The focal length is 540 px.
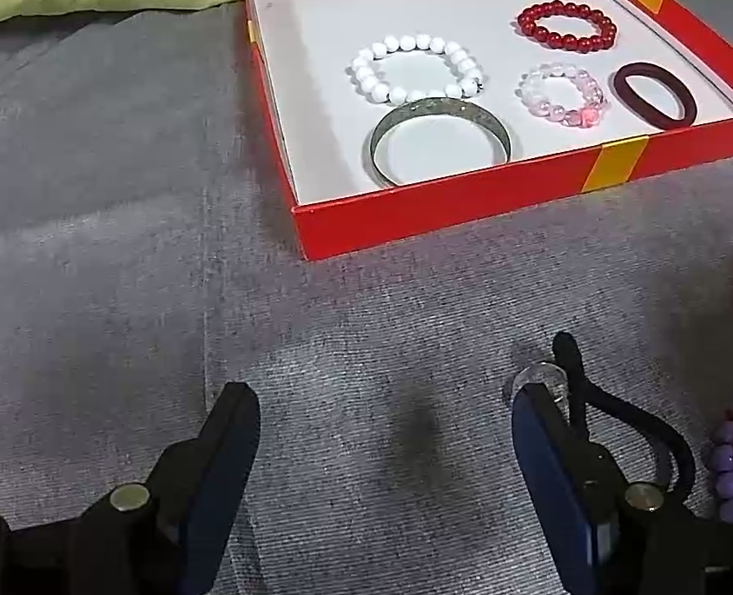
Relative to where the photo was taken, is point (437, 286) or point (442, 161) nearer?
point (437, 286)

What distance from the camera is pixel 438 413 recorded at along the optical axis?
16.7 centimetres

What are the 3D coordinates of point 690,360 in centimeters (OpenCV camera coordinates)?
(11.7, 2.5, 16.7)

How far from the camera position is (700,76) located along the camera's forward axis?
259 mm

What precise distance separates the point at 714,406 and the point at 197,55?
33.6cm

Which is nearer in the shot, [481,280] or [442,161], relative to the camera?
[481,280]

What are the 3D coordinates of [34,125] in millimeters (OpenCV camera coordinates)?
(-207, -102, 271)

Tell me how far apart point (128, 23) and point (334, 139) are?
0.758ft

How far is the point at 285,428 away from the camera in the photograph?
6.55 inches

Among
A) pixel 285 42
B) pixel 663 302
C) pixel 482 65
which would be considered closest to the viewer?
pixel 663 302

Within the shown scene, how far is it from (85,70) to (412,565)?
1.142 feet

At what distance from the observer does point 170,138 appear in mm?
255

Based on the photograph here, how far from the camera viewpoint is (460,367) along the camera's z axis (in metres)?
0.175

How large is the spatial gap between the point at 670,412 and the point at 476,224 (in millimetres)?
104

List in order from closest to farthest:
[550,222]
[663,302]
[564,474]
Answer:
[564,474], [663,302], [550,222]

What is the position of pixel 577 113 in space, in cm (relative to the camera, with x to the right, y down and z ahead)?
(10.2, -8.8, 23.2)

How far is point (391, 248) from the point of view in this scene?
0.671 ft

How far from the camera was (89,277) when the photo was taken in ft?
0.671

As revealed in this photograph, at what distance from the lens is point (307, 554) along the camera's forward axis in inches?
5.64

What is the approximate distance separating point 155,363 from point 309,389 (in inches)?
2.28

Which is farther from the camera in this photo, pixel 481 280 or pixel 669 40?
pixel 669 40

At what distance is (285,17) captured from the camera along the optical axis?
1.018ft

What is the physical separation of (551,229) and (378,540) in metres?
0.135
